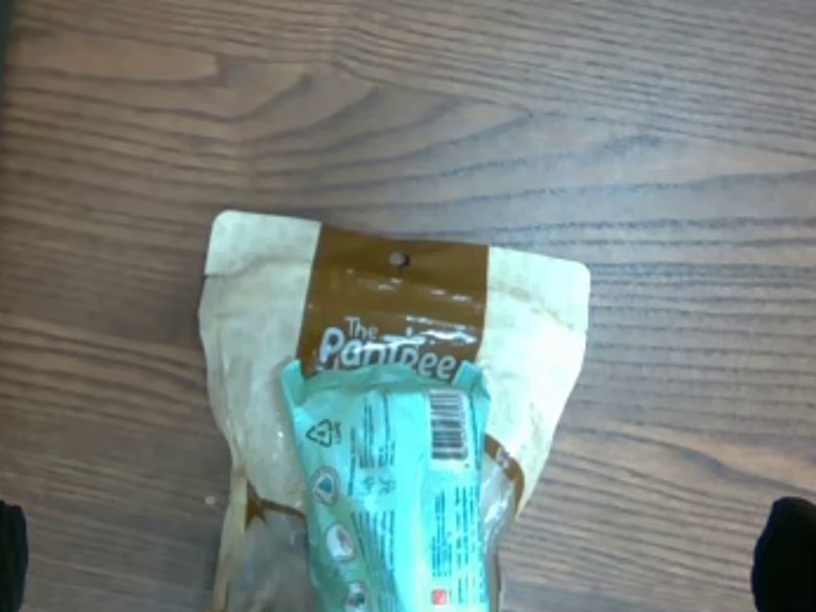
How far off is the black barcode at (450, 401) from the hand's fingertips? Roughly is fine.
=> 18 centimeters
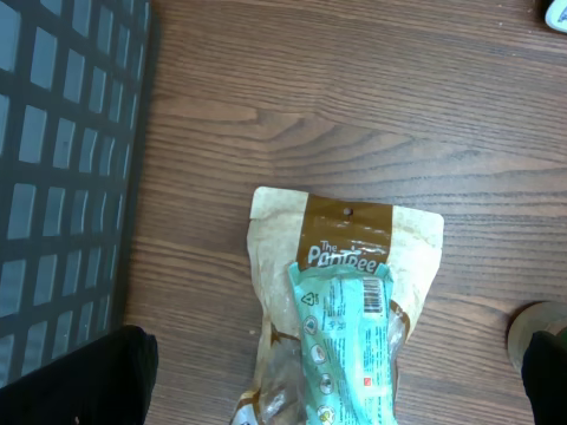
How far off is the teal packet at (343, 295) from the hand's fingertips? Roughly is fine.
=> 17 centimeters
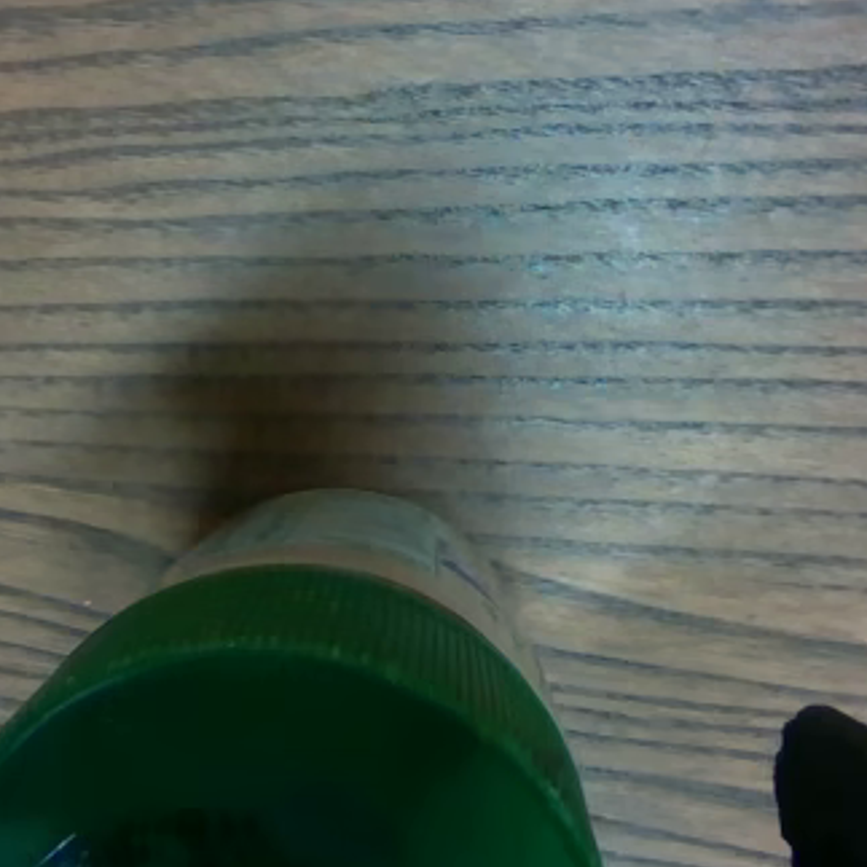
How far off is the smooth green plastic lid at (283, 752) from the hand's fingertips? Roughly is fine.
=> 2 centimeters
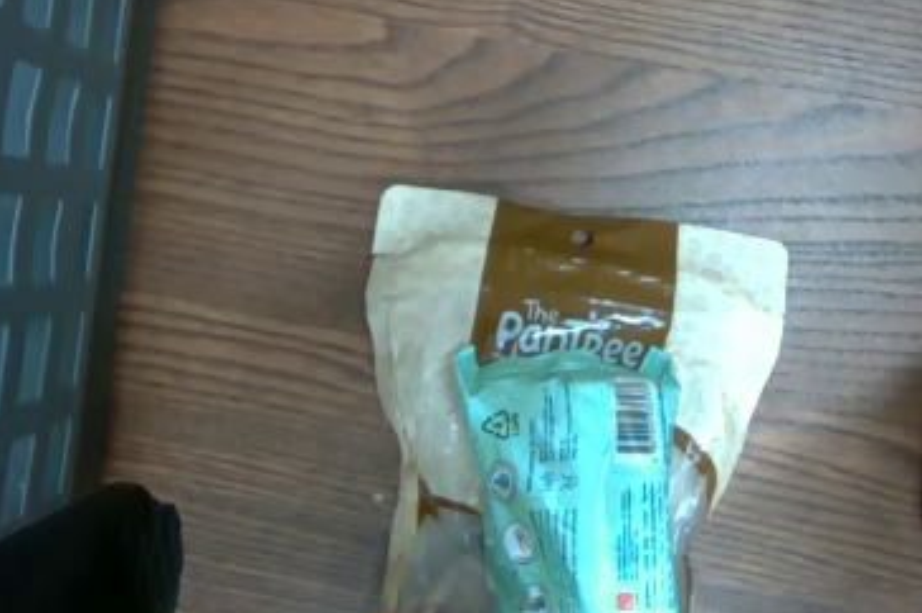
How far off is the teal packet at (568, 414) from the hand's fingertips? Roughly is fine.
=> 17 centimeters
